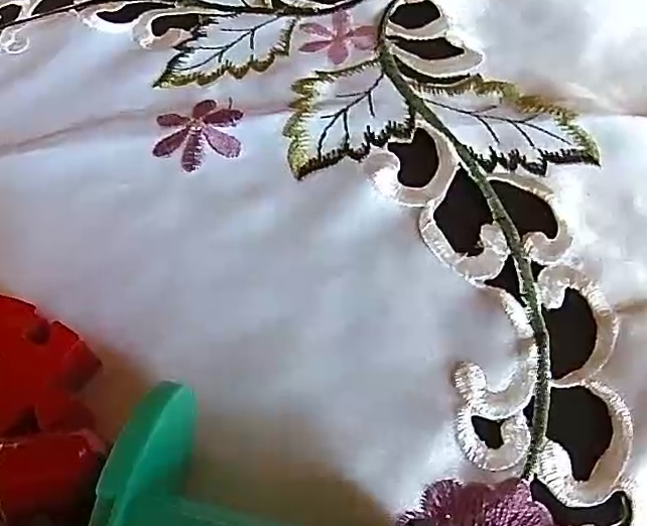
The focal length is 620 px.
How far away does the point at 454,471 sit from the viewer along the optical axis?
0.129 meters

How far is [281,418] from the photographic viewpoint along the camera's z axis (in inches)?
5.41

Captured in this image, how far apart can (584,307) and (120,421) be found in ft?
0.391

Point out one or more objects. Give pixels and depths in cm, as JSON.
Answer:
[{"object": "white tablecloth", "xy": [209, 284], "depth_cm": 15.7}, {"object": "red notched block", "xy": [10, 362], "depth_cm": 13.3}]

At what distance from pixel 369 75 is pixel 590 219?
3.18 inches

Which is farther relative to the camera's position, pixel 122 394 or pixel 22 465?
pixel 122 394

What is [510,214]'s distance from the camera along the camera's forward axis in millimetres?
165

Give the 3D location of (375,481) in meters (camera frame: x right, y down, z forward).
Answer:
(0.012, 0.047, 0.129)

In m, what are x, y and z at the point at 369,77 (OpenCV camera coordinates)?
(0.016, -0.060, 0.193)

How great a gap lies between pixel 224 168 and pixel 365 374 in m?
0.073

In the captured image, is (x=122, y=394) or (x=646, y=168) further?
(x=646, y=168)

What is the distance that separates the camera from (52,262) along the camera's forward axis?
162 millimetres

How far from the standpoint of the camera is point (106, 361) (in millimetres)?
146

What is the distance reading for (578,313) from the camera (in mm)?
149

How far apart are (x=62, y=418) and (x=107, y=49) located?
14.0 centimetres

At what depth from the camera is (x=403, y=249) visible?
160 mm

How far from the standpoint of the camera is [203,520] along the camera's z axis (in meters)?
0.097
